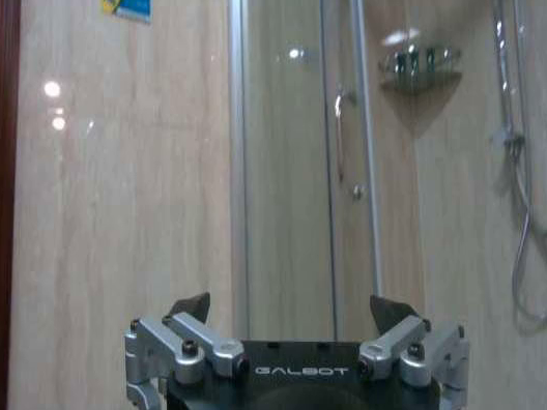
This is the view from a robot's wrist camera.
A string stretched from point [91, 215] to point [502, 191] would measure 125.8 cm.
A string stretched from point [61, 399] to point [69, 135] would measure 43.5 cm.
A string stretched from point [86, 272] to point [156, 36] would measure 48.2 cm.
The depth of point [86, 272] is 76.7 cm.
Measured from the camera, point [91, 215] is 77.9 cm away.
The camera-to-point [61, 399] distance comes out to 72.9 cm.
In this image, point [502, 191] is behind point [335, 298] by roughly 50.1 cm.
